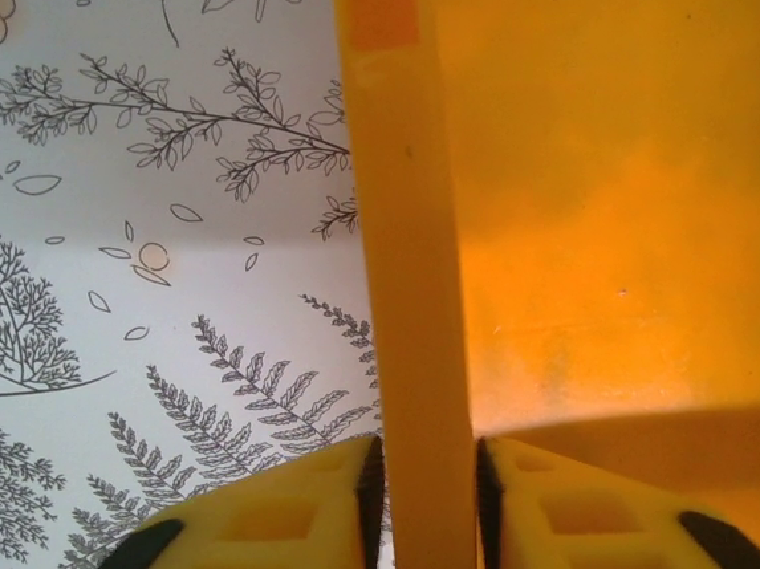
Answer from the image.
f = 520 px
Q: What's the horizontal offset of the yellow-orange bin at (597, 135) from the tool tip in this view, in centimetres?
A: Right: 4.1 centimetres
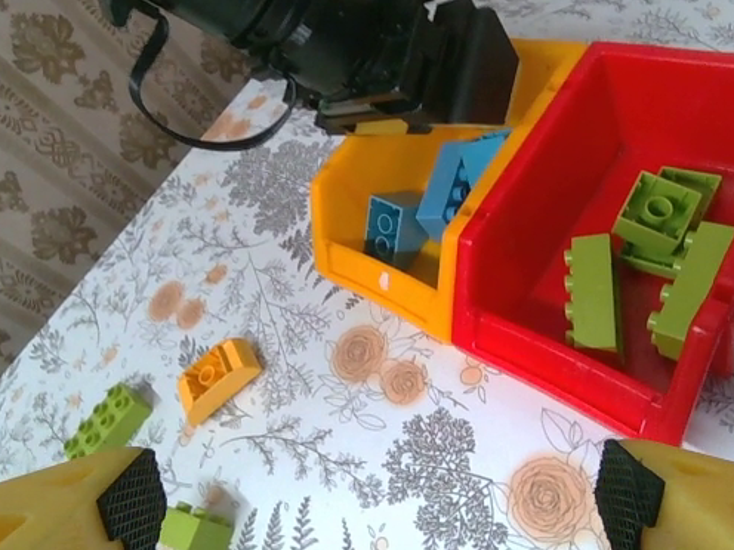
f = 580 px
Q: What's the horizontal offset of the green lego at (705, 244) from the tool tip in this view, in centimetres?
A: Right: 15.8 centimetres
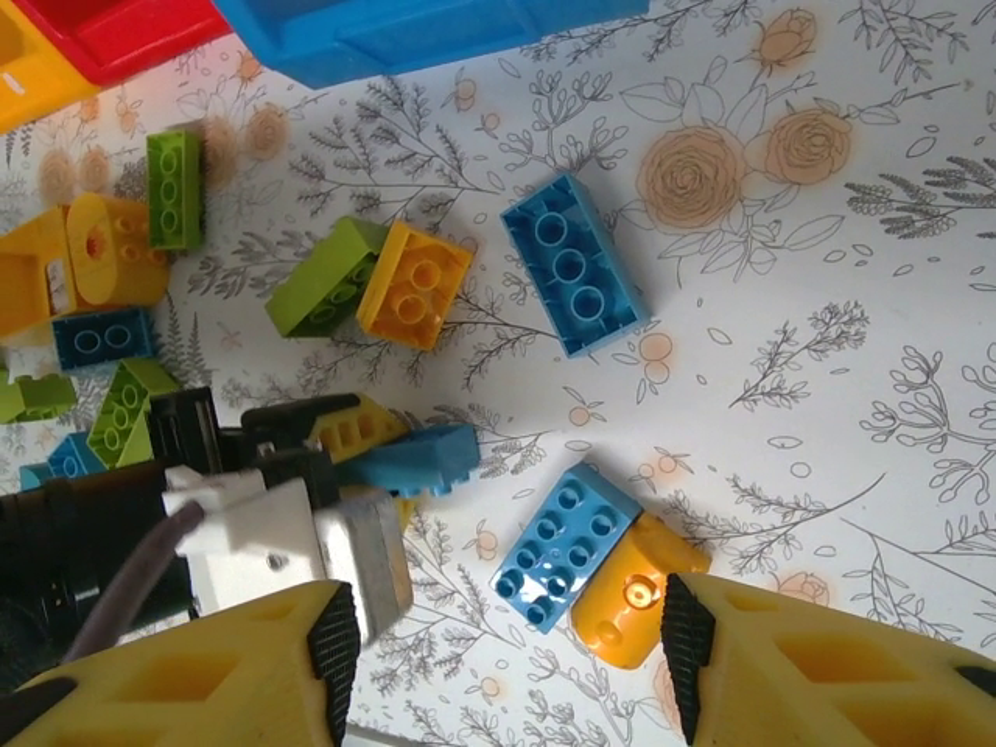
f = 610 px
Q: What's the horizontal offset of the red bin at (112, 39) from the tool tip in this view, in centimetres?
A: Left: 19.8 centimetres
